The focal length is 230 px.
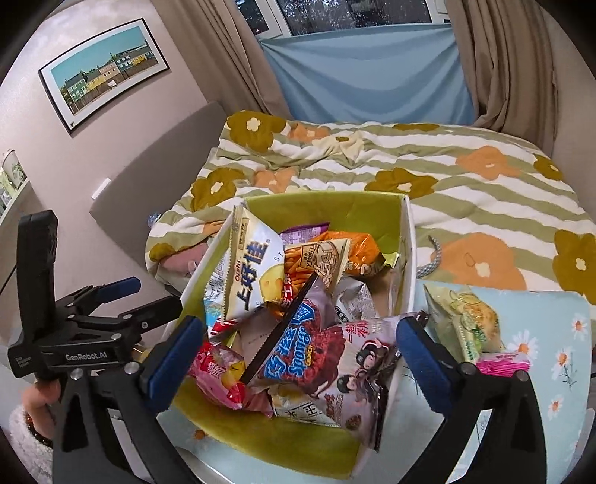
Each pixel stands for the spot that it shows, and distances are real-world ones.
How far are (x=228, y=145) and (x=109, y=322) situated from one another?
1.190 meters

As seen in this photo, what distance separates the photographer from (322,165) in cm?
93.0

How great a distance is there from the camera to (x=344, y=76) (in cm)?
106.6

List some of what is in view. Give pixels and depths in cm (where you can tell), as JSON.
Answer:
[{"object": "yellow Oishi bag", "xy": [249, 271], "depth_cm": 20.4}, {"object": "light blue daisy tablecloth", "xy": [551, 327]}, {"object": "pink packet", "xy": [502, 363]}, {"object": "green snack bag", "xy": [465, 319], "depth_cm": 18.0}, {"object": "green-lined white box", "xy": [324, 203], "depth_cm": 31.7}, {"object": "purple Sponge Crunch bag", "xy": [335, 357]}]

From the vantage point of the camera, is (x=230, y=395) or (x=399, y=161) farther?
(x=399, y=161)

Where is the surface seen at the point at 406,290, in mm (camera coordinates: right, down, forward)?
(105, 36, 204)

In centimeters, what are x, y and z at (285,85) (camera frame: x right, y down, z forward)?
(-9.1, -112.3, 121.5)

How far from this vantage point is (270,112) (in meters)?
1.226

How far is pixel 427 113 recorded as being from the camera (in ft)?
3.470

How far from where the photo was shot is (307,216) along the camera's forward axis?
34.3 centimetres

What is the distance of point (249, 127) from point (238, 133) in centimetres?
6.6

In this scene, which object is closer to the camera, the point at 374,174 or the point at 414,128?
the point at 374,174

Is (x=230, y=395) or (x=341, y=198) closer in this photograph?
(x=230, y=395)

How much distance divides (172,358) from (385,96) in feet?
5.075

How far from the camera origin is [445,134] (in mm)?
746

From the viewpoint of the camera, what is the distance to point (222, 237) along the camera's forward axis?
1.063 feet

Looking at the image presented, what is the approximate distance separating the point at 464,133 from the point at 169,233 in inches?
52.91

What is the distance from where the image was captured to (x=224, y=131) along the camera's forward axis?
1.046 meters
